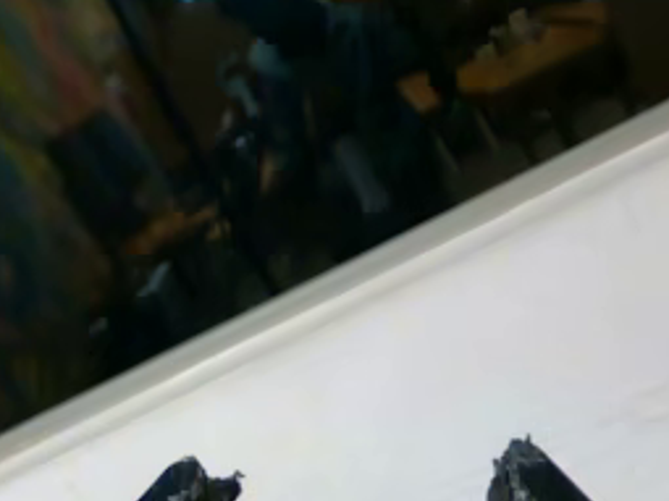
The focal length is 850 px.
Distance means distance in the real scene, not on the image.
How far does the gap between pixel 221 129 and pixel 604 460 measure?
1.577 ft

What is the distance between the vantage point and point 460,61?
0.811 m

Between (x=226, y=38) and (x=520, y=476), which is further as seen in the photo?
(x=226, y=38)

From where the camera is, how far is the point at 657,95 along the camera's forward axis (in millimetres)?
782

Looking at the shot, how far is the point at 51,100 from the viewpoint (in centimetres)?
80.6

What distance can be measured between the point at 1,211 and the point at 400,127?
399mm

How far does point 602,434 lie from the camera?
79.8 centimetres

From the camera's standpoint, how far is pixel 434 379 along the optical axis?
773 millimetres

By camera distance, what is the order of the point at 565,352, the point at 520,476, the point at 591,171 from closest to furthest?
the point at 520,476 < the point at 591,171 < the point at 565,352

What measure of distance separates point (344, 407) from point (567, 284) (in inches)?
8.95

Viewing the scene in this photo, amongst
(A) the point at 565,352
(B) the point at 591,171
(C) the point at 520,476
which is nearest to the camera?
(C) the point at 520,476

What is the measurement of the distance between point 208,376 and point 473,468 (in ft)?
0.857

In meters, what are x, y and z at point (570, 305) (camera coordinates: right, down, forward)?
(0.210, 0.049, 0.758)

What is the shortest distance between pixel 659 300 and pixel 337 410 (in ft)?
1.002

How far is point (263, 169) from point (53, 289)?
0.245m

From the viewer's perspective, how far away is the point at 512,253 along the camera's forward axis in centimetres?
74.1

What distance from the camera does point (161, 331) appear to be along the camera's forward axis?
87.3 cm

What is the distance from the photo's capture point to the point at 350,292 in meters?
0.751

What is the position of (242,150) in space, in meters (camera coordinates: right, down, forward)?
(-0.089, -0.098, 0.829)

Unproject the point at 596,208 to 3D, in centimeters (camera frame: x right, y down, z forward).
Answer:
(22.6, -3.6, 73.2)

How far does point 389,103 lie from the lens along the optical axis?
2.698 feet

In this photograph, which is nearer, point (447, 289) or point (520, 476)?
point (520, 476)
